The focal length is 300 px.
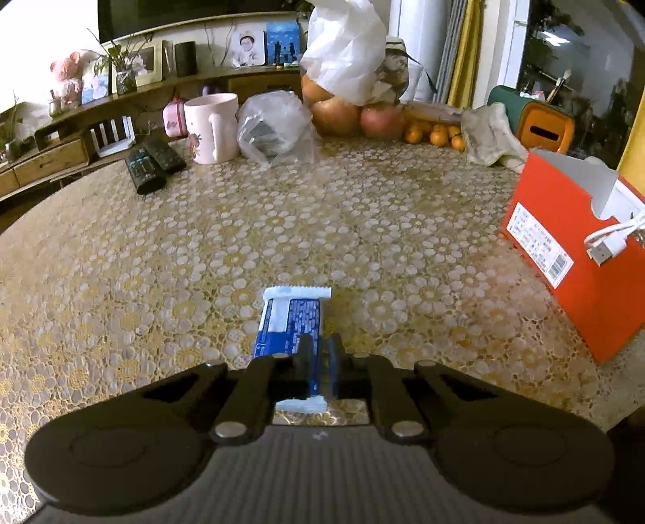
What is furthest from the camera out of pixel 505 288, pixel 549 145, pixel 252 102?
pixel 549 145

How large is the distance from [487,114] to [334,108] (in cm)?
34.1

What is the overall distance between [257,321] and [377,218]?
17.5 centimetres

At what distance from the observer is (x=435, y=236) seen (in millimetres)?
302

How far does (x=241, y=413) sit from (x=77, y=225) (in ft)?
1.29

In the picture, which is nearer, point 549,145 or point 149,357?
point 149,357

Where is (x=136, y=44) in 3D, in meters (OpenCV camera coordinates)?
(-1.050, -1.281, 1.120)

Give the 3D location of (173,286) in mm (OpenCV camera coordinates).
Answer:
(-124, 16, 236)

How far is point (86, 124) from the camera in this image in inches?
47.09

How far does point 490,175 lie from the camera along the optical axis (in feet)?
1.44

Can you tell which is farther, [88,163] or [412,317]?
[88,163]

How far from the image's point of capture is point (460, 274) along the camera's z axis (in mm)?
260

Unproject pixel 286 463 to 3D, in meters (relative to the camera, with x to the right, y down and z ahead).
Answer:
(-0.006, 0.038, 0.049)

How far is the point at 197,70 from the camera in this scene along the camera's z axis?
4.429 feet

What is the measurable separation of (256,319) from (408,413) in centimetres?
16.7

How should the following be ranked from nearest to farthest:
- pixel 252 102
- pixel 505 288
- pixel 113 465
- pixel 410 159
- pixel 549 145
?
pixel 113 465 → pixel 505 288 → pixel 252 102 → pixel 410 159 → pixel 549 145

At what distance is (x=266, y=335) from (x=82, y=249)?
25.9 centimetres

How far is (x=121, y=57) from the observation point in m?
1.07

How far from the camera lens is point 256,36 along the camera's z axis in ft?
4.47

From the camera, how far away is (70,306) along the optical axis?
8.24 inches

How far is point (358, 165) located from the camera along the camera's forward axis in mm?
414

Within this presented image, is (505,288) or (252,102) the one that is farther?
(252,102)

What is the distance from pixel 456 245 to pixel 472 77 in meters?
1.58
